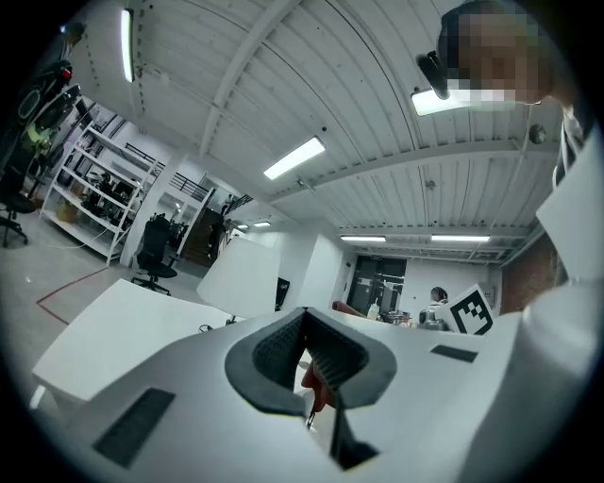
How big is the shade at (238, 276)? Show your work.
Real size ≈ 17.5 cm
Edges: (212, 266), (276, 291)
Apparent size = sqrt((276 - 212)^2 + (291 - 266)^2) = 69 px
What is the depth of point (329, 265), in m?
4.09
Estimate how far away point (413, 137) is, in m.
1.19
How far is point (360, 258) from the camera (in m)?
4.94
